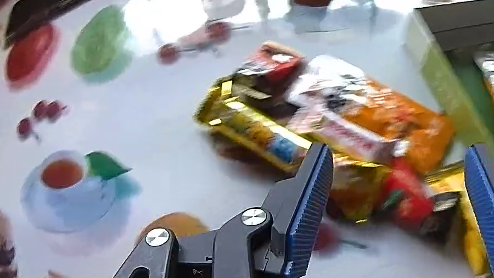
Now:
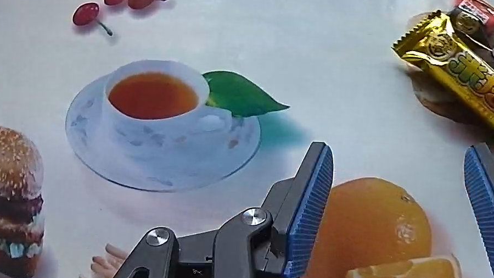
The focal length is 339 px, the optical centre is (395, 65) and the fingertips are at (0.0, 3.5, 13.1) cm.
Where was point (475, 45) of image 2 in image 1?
[252, 98]
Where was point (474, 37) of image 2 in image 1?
[256, 89]
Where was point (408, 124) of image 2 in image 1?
[205, 170]
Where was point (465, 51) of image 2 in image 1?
[236, 107]
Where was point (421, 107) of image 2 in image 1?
[216, 156]
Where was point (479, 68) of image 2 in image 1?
[244, 120]
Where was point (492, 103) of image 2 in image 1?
[261, 145]
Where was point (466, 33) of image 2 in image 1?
[247, 88]
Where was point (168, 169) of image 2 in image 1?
[73, 217]
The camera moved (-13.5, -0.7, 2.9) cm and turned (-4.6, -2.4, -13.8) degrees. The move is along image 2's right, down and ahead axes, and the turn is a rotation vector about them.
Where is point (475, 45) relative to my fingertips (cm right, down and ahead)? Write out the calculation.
In image 1: (252, 98)
Lens distortion: significant, but it mostly cancels in the depth
Without the rotation = (252, 98) rotated by (4.6, 2.4, 13.8) degrees = (268, 38)
Disparity in x = 268 − 475 = -207 px
Pixels from centre = 268 − 395 = -127 px
Depth = (focal length × move right − pixels from centre × move ahead) ÷ disparity = (339 × (-13.5) − (-127) × 2.9) ÷ (-207) = (-4576.5 − (-368.3)) ÷ (-207) = -4208.2 ÷ (-207) = 20.3 cm
Right of the camera = (x − centre x) × depth ÷ focal length = (475 − 395) × 20.3 ÷ 339 = 4.8 cm
Down from the camera = (y − centre y) × depth ÷ focal length = (45 − 65) × 20.3 ÷ 339 = -1.2 cm
From the fingertips = (right, down, depth) − fingertips = (4.8, -1.2, 20.3) − (0.0, 3.5, 13.1) = (4.8, -4.7, 7.2) cm
Is that point where the fingertips would close? no
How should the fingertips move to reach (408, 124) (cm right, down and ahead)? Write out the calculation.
In image 1: (205, 170)
Lens distortion: too large to triangulate
Depth ≈ 17.2 cm
Right of the camera = (x − centre x) × depth ÷ focal length = (408 − 395) × 17.2 ÷ 339 = 0.7 cm
Down from the camera = (y − centre y) × depth ÷ focal length = (124 − 65) × 17.2 ÷ 339 = 3.0 cm
From the fingertips = (right, down, depth) − fingertips = (0.7, 3.0, 17.2) − (0.0, 3.5, 13.1) = (0.7, -0.5, 4.1) cm
Is that point where the fingertips would close? no
